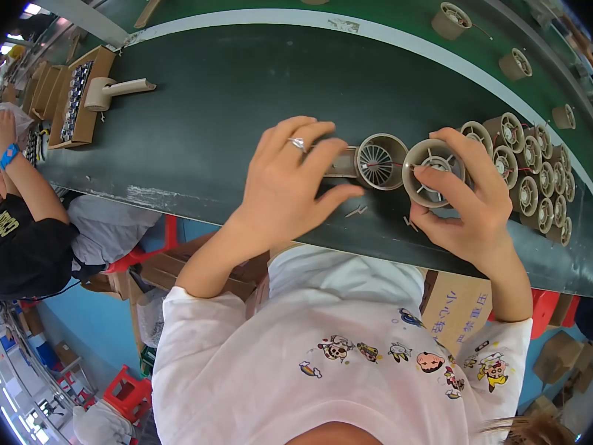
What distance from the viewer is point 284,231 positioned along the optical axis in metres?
0.204

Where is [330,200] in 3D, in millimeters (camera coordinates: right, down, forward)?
(31, -20, 206)

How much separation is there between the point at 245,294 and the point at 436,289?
575mm

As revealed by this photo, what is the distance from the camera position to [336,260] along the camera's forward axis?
413mm

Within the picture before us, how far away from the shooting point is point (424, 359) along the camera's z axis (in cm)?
19.1

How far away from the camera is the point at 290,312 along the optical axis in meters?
0.282

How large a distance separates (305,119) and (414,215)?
0.432 feet

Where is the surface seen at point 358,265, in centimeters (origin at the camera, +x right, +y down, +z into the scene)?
(11.0, 7.5, 38.7)

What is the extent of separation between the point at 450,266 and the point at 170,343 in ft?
1.243

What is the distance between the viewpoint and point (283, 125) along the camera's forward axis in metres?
0.189

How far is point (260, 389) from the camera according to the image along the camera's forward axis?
0.158m

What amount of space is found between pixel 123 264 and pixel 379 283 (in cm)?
89.3

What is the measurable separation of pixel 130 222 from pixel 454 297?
1100 mm

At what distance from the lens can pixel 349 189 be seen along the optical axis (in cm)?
20.8

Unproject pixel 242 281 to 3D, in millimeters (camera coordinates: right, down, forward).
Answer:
(-157, 170, 637)

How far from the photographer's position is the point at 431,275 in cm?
60.2

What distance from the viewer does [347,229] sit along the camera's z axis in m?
0.275
